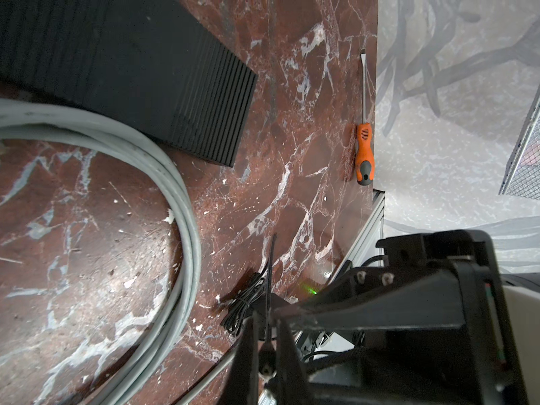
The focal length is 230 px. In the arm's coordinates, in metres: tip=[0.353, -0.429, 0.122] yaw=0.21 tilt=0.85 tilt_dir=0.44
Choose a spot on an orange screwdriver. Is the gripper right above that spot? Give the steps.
Orange screwdriver: pixel (365, 162)
Spot straight below the gripper: (152, 247)
Offset right in the image ≈ 0.344 m
Offset up in the image ≈ 0.025 m
Image right, in the arm's axes = (cos(yaw), sin(yaw)) = (cos(0.21), sin(0.21)) = (0.978, 0.208)
Image up, in the arm's axes = (-sin(yaw), cos(yaw)) = (-0.208, 0.978)
Move = offset right × image right + offset up × image up = 0.344 × (0.978, 0.208) + 0.025 × (-0.208, 0.978) = (0.331, 0.096) m
Target = tip + move = (0.353, -0.429) + (0.331, 0.096) = (0.684, -0.333) m
Length of the move = √(0.331² + 0.096²) = 0.345 m
Lined up (within 0.02 m)? 0.345 ≥ 0.02, so no
